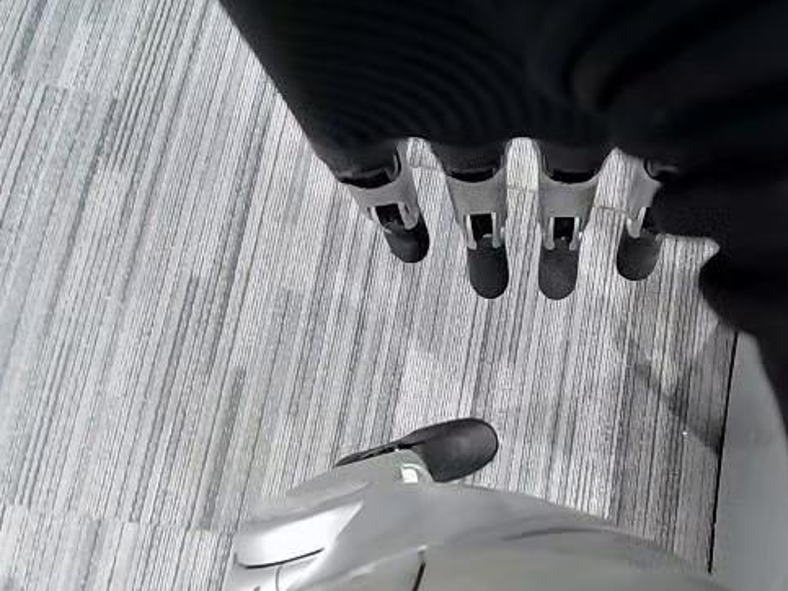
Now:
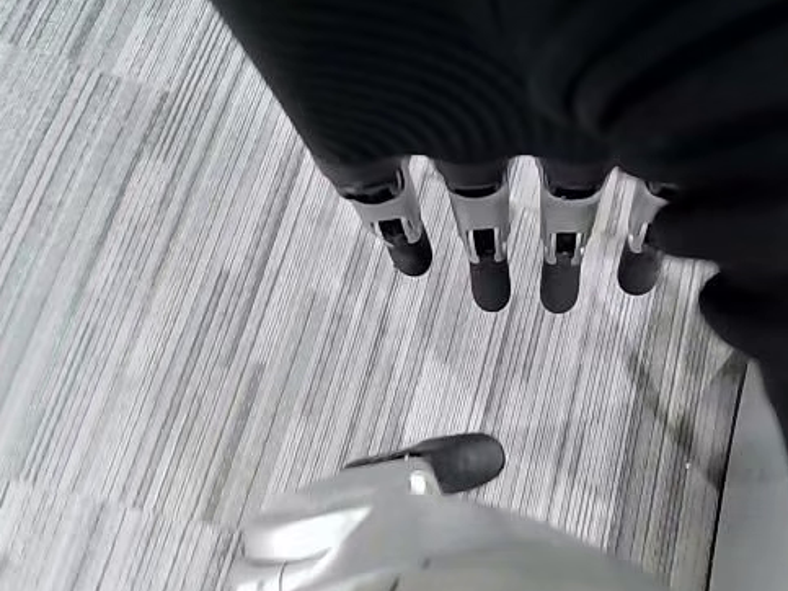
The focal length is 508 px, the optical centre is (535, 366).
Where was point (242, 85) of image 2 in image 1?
[192, 83]
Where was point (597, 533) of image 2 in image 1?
[597, 506]
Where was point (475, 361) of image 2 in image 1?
[459, 347]
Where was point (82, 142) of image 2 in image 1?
[35, 160]
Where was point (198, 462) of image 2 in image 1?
[189, 472]
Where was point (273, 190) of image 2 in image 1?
[234, 190]
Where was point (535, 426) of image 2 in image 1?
[527, 407]
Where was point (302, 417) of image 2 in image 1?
[289, 417]
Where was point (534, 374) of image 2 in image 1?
[521, 355]
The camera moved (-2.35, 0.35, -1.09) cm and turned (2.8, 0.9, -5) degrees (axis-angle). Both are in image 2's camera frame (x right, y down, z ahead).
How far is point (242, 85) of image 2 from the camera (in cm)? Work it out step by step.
In image 1: (192, 83)
Lens distortion: small
Corrected for the turn = (192, 83) rotated by (-2.8, -0.9, 5) degrees = (214, 84)
Shift in x = 214 − 242 = -28 px
Pixels from centre = 214 − 535 = -321 px
Depth = (focal length × move right − pixels from centre × move ahead) ÷ shift = (508 × (-2.35) − (-321) × (-1.09)) ÷ (-28) = (-1193.8 − 349.89) ÷ (-28) = -1543.69 ÷ (-28) = 55.1 cm
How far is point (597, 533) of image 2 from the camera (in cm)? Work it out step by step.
In image 1: (597, 506)
Lens distortion: small
Corrected for the turn = (597, 506) rotated by (-2.8, -0.9, 5) degrees = (576, 537)
Shift in x = 576 − 597 = -21 px
Pixels from centre = 576 − 535 = 41 px
Depth = (focal length × move right − pixels from centre × move ahead) ÷ shift = (508 × (-2.35) − 41 × (-1.09)) ÷ (-21) = (-1193.8 − (-44.69)) ÷ (-21) = -1149.11 ÷ (-21) = 54.7 cm
